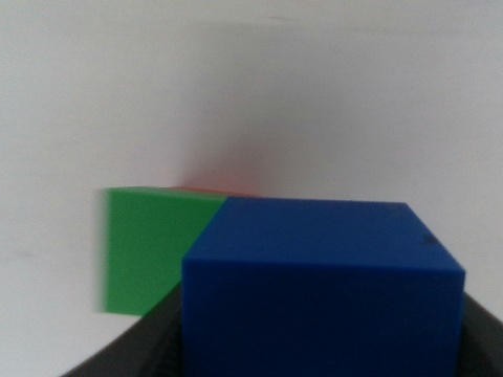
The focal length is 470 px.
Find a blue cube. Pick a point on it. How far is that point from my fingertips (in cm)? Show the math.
Where the fingertips would meet: at (307, 318), depth ≈ 11.9 cm
Blue cube: at (323, 279), depth ≈ 9.0 cm
Forward = object depth - fingertip depth = 9.0 - 11.9 = -2.9 cm
Right of the fingertips ≈ 0.1 cm
Down from the fingertips ≈ -1.5 cm
Total distance = sqrt(forward^2 + right^2 + down^2) = sqrt((-2.9)^2 + 0.1^2 + (-1.5)^2) = 3.3 cm
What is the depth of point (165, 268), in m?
0.185
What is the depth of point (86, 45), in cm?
28.4
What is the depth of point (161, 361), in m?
0.084
